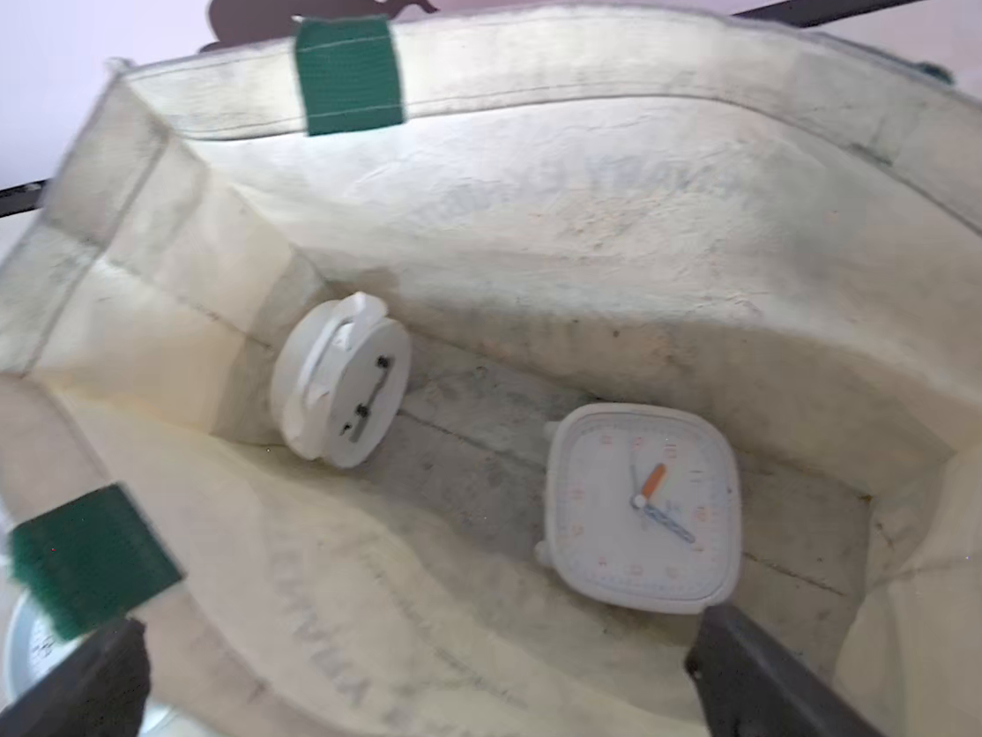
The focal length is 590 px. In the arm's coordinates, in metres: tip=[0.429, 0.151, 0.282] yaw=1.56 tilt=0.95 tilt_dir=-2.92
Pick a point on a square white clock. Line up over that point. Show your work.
Square white clock: at (646, 506)
Spot straight below the gripper: (565, 630)
Gap right in the picture ~ 0.044 m
Gap up in the picture ~ 0.052 m
Picture right, in the arm's axes = (cos(yaw), sin(yaw)) = (cos(1.56), sin(1.56)) = (0.011, 1.000)
Picture up, in the arm's axes = (-sin(yaw), cos(yaw)) = (-1.000, 0.011)
Move = gap right * picture right + gap up * picture up = 0.044 * (0.011, 1.000) + 0.052 * (-1.000, 0.011) = (-0.052, 0.045) m
Target = tip + move = (0.429, 0.151) + (-0.052, 0.045) = (0.377, 0.196) m
Length of the move = sqrt((-0.052)**2 + 0.045**2) = 0.069 m
Lined up before moving (within 0.02 m)? 0.069 >= 0.02, so no
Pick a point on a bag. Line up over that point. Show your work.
Bag: at (606, 78)
Spot straight below the gripper: (565, 630)
Gap right in the picture ~ 0.043 m
Gap up in the picture ~ 0.156 m
Picture right, in the arm's axes = (cos(yaw), sin(yaw)) = (cos(1.56), sin(1.56)) = (0.011, 1.000)
Picture up, in the arm's axes = (-sin(yaw), cos(yaw)) = (-1.000, 0.011)
Move = gap right * picture right + gap up * picture up = 0.043 * (0.011, 1.000) + 0.156 * (-1.000, 0.011) = (-0.156, 0.045) m
Target = tip + move = (0.429, 0.151) + (-0.156, 0.045) = (0.273, 0.196) m
Length of the move = sqrt((-0.156)**2 + 0.045**2) = 0.162 m
Lined up before moving (within 0.02 m)? 0.162 >= 0.02, so no
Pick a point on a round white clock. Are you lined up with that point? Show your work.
Round white clock: at (342, 382)
Spot straight below the gripper: (565, 630)
Gap right in the picture ~ -0.103 m
Gap up in the picture ~ 0.111 m
Picture right, in the arm's axes = (cos(yaw), sin(yaw)) = (cos(1.56), sin(1.56)) = (0.011, 1.000)
Picture up, in the arm's axes = (-sin(yaw), cos(yaw)) = (-1.000, 0.011)
Move = gap right * picture right + gap up * picture up = -0.103 * (0.011, 1.000) + 0.111 * (-1.000, 0.011) = (-0.112, -0.102) m
Target = tip + move = (0.429, 0.151) + (-0.112, -0.102) = (0.317, 0.049) m
Length of the move = sqrt((-0.112)**2 + (-0.102)**2) = 0.151 m
Lined up (within 0.02 m)? 0.151 >= 0.02, so no
